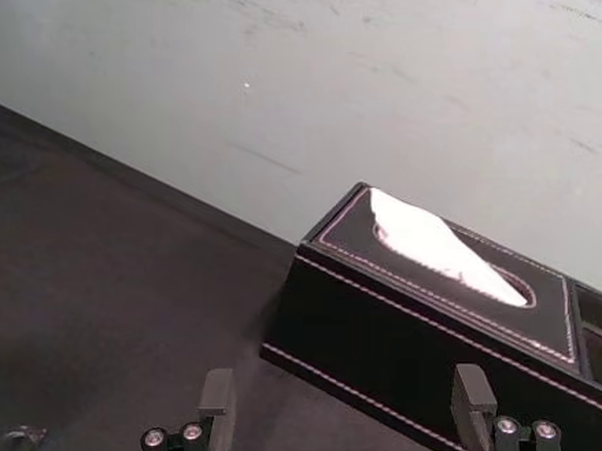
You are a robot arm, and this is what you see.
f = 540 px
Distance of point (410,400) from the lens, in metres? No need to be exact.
0.33 m
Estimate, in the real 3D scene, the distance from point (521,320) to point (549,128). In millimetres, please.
377 mm
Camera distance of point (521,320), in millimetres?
318 mm
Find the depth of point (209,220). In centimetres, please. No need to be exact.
49 cm
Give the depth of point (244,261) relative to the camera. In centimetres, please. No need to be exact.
45 cm
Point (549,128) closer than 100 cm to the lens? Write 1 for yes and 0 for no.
1
